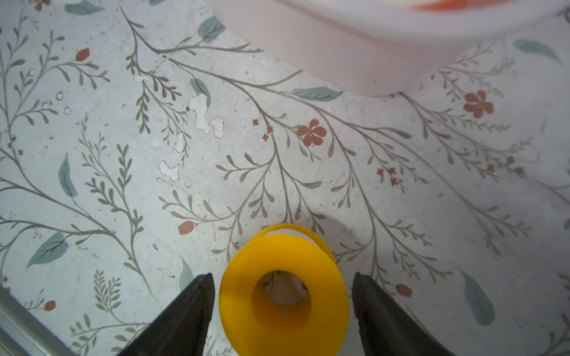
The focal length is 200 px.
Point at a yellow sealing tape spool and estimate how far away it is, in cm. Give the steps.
Location: (266, 328)
Edge pixels: (219, 289), (346, 289)
Span in pixels = 346 - 219 = 127 px
Real span ~ 5.6 cm
Distance from the camera = focal length * real span / span in pixels = 200 * 5.6 / 127 = 8.8 cm
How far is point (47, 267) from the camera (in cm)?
13.2
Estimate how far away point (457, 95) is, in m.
0.108
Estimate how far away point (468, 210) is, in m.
0.106
